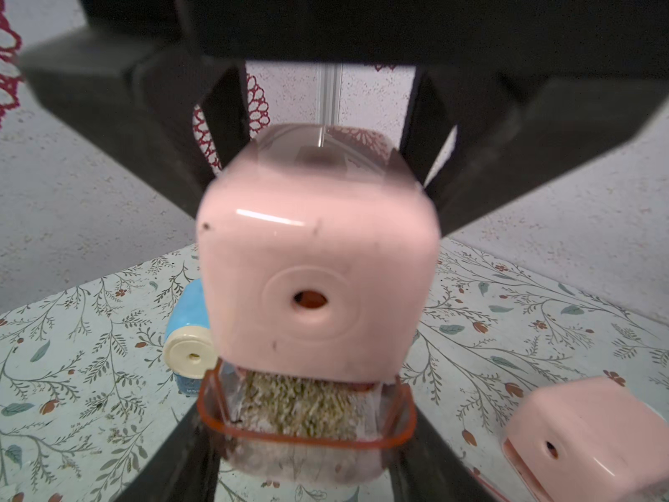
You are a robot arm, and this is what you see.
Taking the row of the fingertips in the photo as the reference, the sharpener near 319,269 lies above it.
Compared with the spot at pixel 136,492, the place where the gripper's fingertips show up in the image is higher.
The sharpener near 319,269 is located 6 centimeters from the end effector's fingertips.
